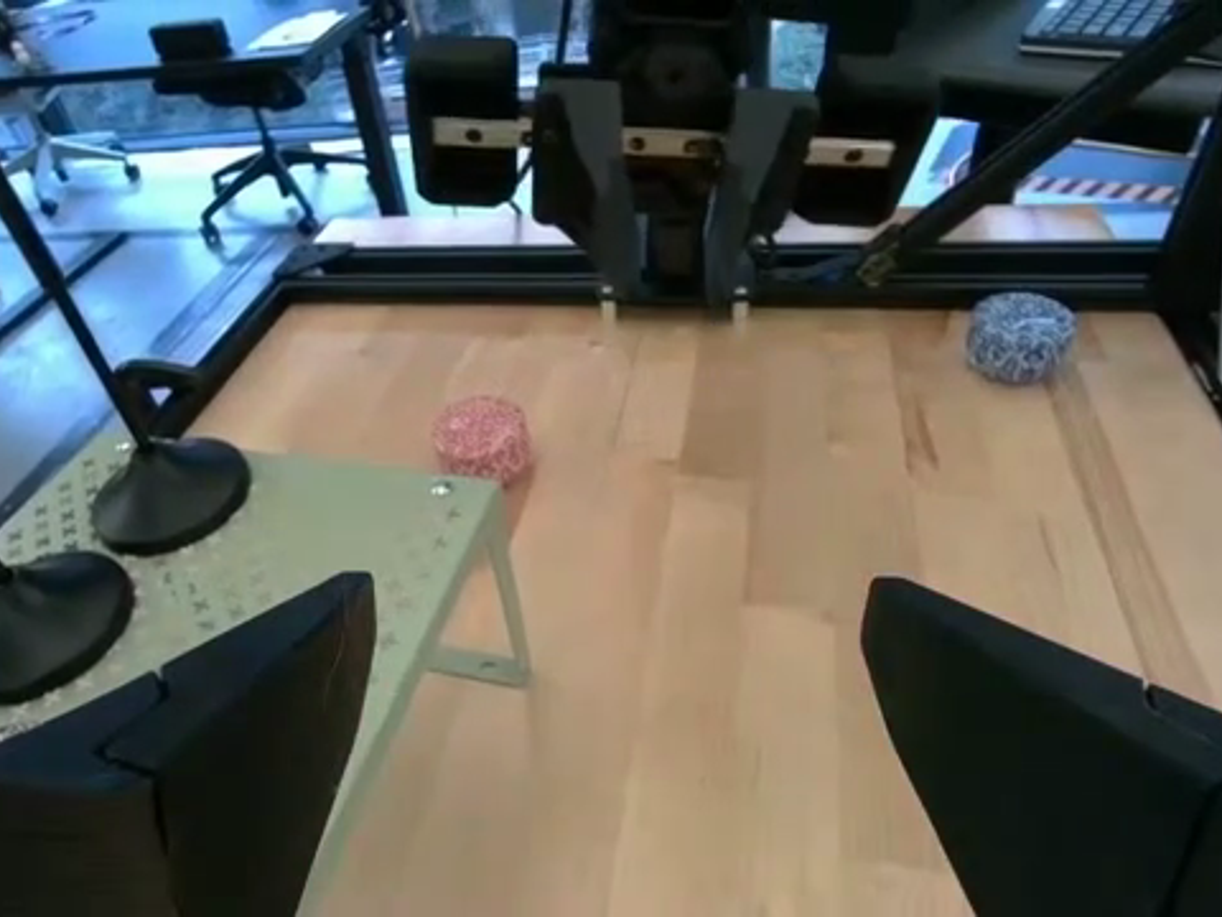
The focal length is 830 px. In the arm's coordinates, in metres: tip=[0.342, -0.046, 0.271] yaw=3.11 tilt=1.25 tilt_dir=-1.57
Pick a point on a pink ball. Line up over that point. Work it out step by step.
Pink ball: pixel (482, 439)
Spot straight below the gripper: below the picture
Offset right in the picture ~ -0.070 m
Offset up in the picture ~ 0.354 m
Picture right, in the arm's axes = (cos(yaw), sin(yaw)) = (cos(3.11), sin(3.11)) = (-1.000, 0.032)
Picture up, in the arm's axes = (-sin(yaw), cos(yaw)) = (-0.032, -1.000)
Move = offset right * picture right + offset up * picture up = -0.070 * (-1.000, 0.032) + 0.354 * (-0.032, -1.000) = (0.059, -0.356) m
Target = tip + move = (0.342, -0.046) + (0.059, -0.356) = (0.401, -0.402) m
Length of the move = sqrt(0.059**2 + (-0.356)**2) = 0.361 m
Lined up before the move (within 0.02 m)? 0.361 >= 0.02, so no
